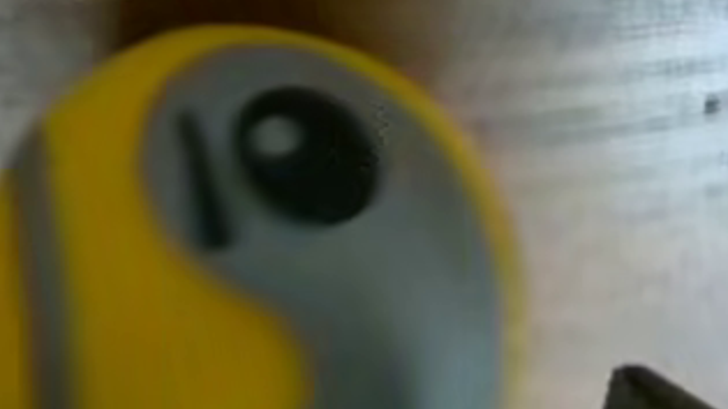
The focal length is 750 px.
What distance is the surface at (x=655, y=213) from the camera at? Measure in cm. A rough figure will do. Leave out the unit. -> 13
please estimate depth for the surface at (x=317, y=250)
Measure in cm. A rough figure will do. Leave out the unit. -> 7
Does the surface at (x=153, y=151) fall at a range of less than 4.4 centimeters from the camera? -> no
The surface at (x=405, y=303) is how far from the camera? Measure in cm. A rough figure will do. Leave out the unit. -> 7
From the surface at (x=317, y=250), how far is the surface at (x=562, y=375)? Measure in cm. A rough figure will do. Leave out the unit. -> 11
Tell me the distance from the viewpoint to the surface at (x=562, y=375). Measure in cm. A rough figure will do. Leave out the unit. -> 16
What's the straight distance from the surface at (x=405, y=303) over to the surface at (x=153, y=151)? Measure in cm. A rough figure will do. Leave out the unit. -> 3
